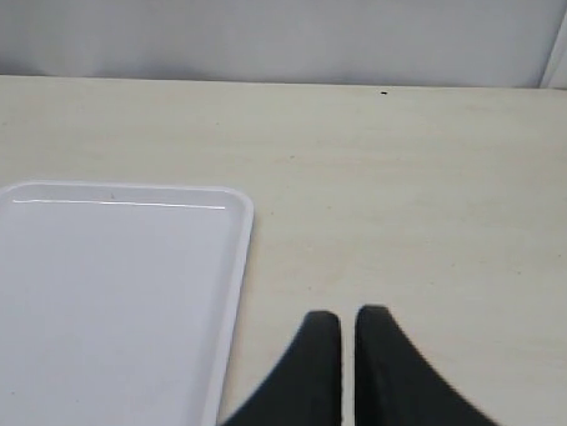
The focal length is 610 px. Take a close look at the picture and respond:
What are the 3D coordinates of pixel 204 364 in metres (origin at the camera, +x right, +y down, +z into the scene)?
(-0.045, 0.087, 0.360)

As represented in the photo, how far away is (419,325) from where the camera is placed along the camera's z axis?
0.384m

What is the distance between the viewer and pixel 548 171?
0.543 m

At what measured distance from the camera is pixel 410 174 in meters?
0.536

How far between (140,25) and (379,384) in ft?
2.183

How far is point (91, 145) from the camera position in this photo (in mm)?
571

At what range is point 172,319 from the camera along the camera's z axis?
0.390 m

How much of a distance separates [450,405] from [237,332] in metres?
0.309

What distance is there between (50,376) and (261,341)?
4.65 inches

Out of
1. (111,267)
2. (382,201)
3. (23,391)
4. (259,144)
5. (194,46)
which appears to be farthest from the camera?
(194,46)

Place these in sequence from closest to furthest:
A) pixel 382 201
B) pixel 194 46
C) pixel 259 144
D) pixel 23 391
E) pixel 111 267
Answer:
pixel 23 391
pixel 111 267
pixel 382 201
pixel 259 144
pixel 194 46

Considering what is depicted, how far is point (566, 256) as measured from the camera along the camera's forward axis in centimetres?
44.2

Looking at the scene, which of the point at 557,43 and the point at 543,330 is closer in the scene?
the point at 543,330

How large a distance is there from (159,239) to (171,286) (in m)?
0.054

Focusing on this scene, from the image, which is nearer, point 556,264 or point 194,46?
point 556,264

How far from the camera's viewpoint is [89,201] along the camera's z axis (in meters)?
0.495

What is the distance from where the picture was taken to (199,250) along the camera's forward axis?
0.446 meters

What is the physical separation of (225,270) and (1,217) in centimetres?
17.8

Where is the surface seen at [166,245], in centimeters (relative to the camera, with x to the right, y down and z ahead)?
(-8.4, 2.3, 45.1)

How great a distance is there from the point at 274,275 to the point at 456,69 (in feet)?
1.269

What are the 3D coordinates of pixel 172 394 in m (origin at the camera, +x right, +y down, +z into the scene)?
(-0.060, 0.099, 0.343)

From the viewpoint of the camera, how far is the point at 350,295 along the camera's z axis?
0.406 m
